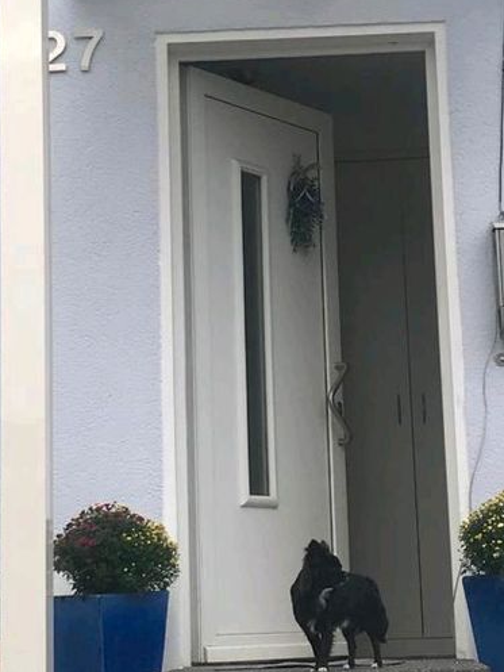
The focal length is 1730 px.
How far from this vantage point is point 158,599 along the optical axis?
5714 mm

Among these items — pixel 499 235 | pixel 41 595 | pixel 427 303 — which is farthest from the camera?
pixel 427 303

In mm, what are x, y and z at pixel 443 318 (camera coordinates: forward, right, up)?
(6172, 687, 63)

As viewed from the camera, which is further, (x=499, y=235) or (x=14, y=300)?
(x=499, y=235)

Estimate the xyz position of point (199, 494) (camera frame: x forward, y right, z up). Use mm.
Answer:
(6334, -192, -576)

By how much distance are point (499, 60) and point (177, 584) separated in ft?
7.25

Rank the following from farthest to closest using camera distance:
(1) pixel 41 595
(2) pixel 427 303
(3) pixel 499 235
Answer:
1. (2) pixel 427 303
2. (3) pixel 499 235
3. (1) pixel 41 595

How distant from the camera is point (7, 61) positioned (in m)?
5.16

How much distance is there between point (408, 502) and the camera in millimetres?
8286

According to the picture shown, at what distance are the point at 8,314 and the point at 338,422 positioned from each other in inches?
88.6

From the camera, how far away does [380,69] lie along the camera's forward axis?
763cm

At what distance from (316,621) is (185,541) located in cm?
76

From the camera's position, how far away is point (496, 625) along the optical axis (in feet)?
18.2

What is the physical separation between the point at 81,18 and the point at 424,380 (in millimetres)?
2866

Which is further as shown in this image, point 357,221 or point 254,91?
point 357,221

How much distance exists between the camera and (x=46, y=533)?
16.4 feet

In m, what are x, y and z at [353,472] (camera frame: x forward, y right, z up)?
(8.34, 0.49, -0.66)

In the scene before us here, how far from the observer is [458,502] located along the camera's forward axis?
604cm

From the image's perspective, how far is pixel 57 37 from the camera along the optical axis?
20.8ft

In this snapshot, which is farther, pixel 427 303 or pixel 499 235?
pixel 427 303

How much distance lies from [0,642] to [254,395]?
6.72 ft

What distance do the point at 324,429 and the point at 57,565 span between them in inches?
63.6

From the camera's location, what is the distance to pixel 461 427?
6.07 meters
